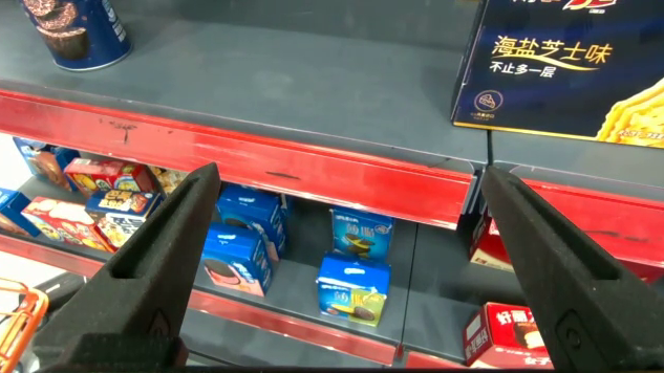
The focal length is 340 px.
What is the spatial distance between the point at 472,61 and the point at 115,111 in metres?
0.264

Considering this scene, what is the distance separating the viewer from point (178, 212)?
0.095m

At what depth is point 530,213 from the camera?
0.095 meters

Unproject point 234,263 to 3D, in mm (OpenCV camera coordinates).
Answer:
(-143, 114, 503)

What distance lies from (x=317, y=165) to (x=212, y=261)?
34.8cm

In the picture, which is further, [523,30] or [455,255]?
[455,255]

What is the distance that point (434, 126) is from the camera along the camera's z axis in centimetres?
24.2

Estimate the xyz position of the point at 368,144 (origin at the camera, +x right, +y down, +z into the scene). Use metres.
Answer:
(0.025, -0.029, 0.232)

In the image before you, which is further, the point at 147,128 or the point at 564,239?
the point at 147,128

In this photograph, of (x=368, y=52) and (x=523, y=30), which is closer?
(x=523, y=30)

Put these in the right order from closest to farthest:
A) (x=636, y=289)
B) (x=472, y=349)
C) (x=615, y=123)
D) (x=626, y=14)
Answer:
(x=636, y=289), (x=626, y=14), (x=615, y=123), (x=472, y=349)

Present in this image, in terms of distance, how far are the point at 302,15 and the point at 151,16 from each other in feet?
0.549

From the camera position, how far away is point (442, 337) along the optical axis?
1.773 feet

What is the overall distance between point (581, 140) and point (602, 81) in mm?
44

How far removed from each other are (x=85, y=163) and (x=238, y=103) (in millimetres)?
537

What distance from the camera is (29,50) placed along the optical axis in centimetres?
32.7

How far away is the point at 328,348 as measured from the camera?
1.968 ft

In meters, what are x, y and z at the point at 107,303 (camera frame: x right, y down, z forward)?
(-0.045, 0.024, 0.068)

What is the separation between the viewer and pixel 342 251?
619 mm

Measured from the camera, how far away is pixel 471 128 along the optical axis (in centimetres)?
23.9

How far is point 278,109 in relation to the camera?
0.260 m

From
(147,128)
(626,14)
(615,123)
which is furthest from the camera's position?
(147,128)

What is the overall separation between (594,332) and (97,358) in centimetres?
9.5
